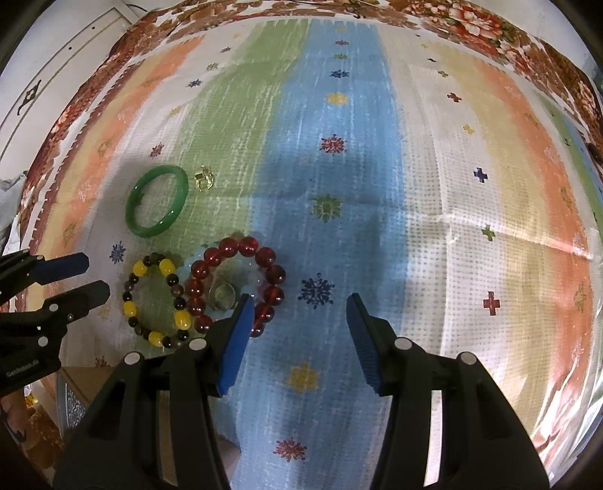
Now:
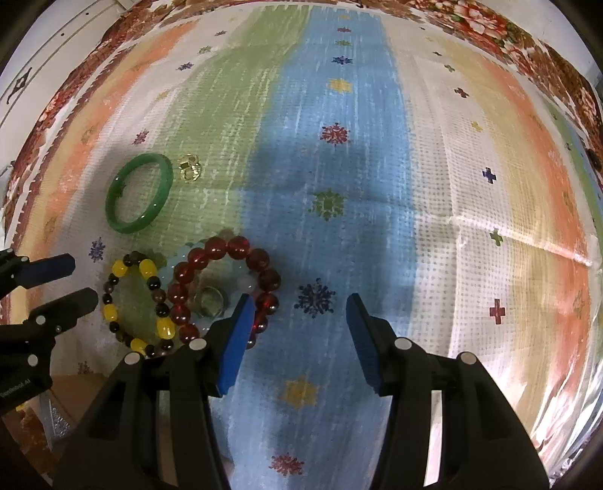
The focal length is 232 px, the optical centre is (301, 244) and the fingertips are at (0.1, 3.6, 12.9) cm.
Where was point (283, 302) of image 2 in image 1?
[288, 294]
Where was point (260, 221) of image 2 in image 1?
[267, 224]
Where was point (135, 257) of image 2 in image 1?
[155, 257]
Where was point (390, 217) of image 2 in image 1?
[383, 217]
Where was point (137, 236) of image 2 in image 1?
[156, 240]
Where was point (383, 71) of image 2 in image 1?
[377, 81]
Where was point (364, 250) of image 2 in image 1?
[359, 247]
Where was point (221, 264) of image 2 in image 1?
[233, 262]
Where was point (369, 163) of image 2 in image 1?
[364, 170]
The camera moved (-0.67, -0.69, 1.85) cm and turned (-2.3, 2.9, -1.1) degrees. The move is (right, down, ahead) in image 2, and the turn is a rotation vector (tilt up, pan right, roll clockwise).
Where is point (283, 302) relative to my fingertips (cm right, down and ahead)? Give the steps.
Match in image 1: (288, 294)
Lens distortion: small
Corrected for the turn = (288, 294) rotated by (2.3, -2.9, 1.1) degrees = (275, 284)
Parallax in y = 284 - 302 = -18 px
Pixels from centre = 284 - 244 = 40 px
Depth = (focal length · move down - pixels from centre · move ahead) / parallax = (232 · (-0.69) - 40 · 1.85) / (-18) = (-160.08 - 74) / (-18) = -234.08 / (-18) = 13.0 cm
Right of the camera ≈ -1.0 cm
Down from the camera ≈ 3.4 cm
Offset = (right, down, depth) - fingertips = (-1.0, 3.4, 13.0) - (0.1, 3.6, 12.9) = (-1.1, -0.2, 0.1) cm
If I closed now, would that point be between the fingertips? yes
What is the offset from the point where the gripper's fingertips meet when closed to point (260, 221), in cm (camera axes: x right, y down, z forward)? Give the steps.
Match in image 1: (267, 224)
Lens distortion: small
Corrected for the turn = (267, 224) rotated by (2.3, -2.9, 1.1) degrees = (255, 214)
Parallax in y = 214 - 221 = -7 px, too small to triangulate
Estimated depth ≈ 14.4 cm
Right of the camera = (x - centre x) · depth / focal length = (260 - 301) · 14.4 / 232 = -2.5 cm
Down from the camera = (y - centre y) · depth / focal length = (221 - 244) · 14.4 / 232 = -1.4 cm
Offset = (right, down, depth) - fingertips = (-2.5, -1.4, 14.4) - (0.1, 3.6, 12.9) = (-2.6, -5.0, 1.5) cm
If I closed now, would that point be between the fingertips? no
